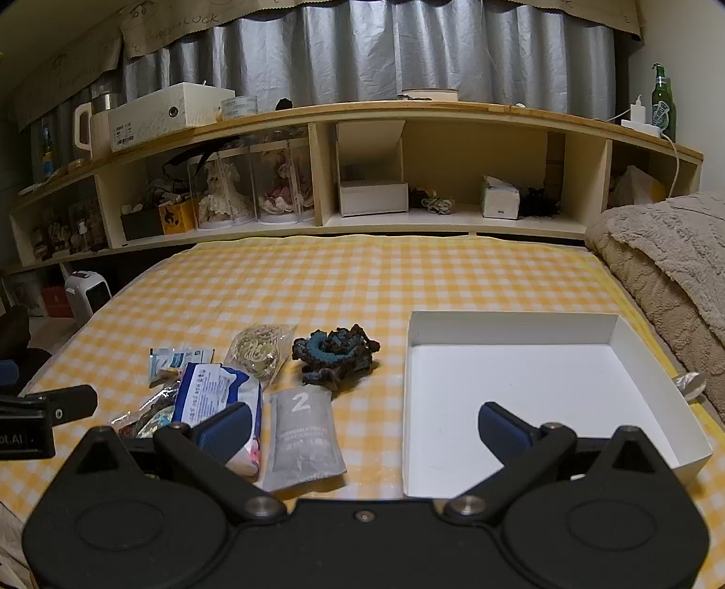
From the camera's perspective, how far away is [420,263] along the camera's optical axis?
67.2 centimetres

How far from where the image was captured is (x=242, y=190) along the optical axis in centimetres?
92.2

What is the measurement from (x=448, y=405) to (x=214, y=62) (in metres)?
1.19

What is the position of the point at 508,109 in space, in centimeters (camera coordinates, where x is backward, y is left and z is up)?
(-63.7, -31.2, 40.5)

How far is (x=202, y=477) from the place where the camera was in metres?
0.06

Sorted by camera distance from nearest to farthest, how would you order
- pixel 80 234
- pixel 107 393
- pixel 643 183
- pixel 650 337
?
pixel 107 393 < pixel 650 337 < pixel 643 183 < pixel 80 234

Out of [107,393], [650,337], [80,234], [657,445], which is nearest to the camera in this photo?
[657,445]

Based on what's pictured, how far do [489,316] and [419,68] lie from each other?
836mm

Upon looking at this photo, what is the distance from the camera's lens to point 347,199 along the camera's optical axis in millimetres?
865

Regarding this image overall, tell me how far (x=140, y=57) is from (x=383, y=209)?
1.11m

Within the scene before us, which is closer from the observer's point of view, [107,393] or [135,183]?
[107,393]

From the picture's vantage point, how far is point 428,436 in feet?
1.10

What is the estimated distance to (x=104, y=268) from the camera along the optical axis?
95.4 cm

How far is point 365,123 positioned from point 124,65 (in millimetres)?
1014

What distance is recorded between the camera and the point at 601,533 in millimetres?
38

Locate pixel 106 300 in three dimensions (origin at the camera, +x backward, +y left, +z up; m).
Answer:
(-0.831, 0.749, -0.003)

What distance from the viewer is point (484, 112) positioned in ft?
2.14

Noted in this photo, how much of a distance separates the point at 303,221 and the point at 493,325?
57.6cm

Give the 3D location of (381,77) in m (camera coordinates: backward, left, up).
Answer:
(-0.910, -0.055, 0.653)

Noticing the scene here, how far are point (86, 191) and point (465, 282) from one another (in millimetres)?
1431

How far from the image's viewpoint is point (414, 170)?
95.5 centimetres

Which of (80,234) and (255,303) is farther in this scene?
(80,234)

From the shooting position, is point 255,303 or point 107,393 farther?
point 255,303
